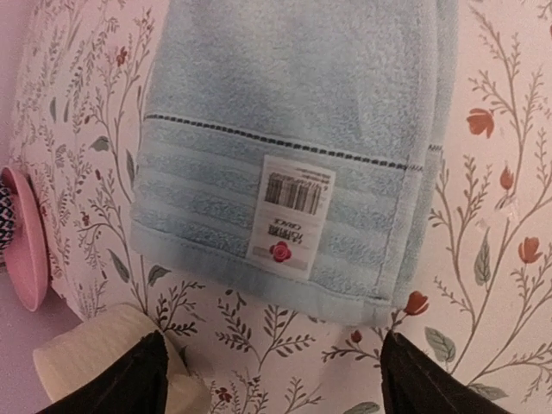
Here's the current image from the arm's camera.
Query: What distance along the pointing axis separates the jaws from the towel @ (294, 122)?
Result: 69 millimeters
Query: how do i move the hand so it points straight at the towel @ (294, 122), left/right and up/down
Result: 9 millimeters right, 64 millimeters up
